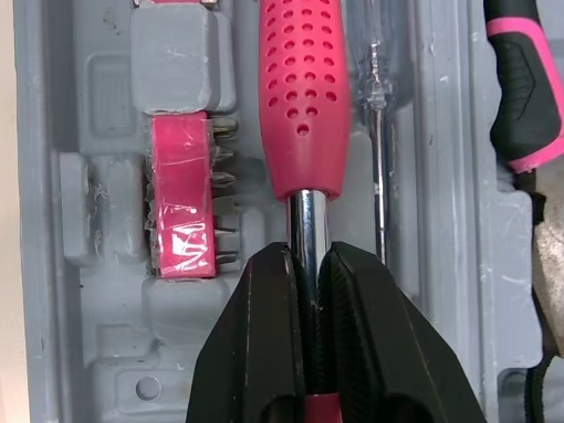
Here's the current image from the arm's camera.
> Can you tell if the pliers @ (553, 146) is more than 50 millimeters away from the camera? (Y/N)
Y
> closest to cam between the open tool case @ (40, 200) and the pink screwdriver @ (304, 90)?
the pink screwdriver
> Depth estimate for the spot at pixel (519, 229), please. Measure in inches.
4.9 inches
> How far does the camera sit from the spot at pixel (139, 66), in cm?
11.9 centimeters
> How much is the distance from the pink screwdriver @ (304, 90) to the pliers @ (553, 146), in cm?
7.5 centimeters
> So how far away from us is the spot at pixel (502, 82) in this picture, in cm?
12.3 centimeters
